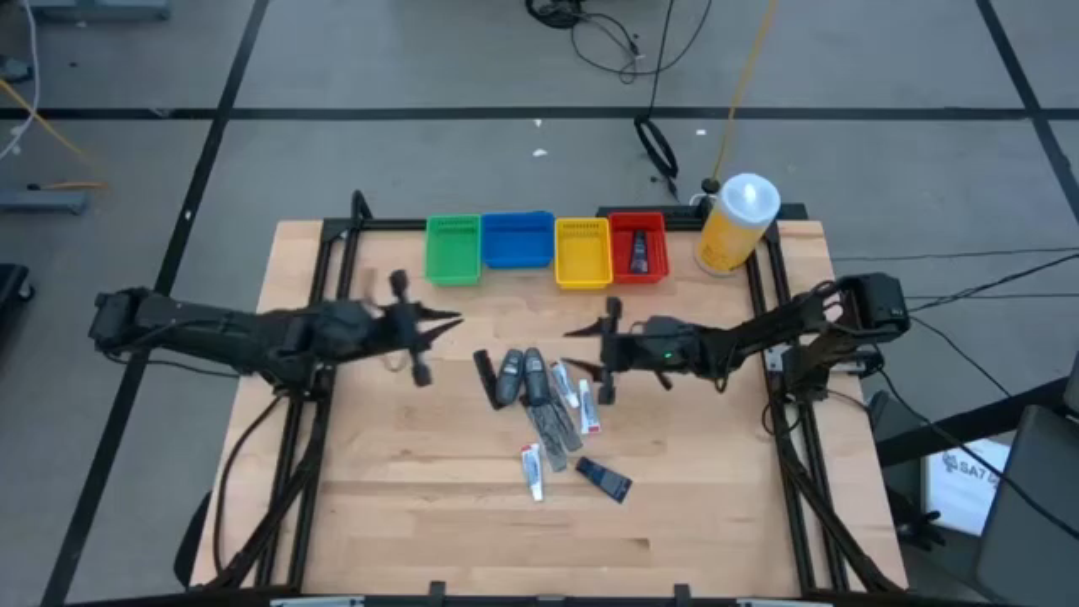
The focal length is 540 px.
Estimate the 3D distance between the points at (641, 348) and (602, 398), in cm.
10.2
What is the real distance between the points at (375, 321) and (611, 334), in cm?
35.4
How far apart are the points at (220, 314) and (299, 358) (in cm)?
12.2
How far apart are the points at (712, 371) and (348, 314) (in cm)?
54.1
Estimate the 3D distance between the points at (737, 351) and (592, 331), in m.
0.23
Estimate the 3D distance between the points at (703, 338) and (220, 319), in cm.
71.2
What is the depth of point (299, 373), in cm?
90.6
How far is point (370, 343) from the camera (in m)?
0.79
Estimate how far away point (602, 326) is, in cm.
88.9
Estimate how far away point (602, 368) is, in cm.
88.8
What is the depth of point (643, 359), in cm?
86.0
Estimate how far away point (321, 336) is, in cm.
74.5
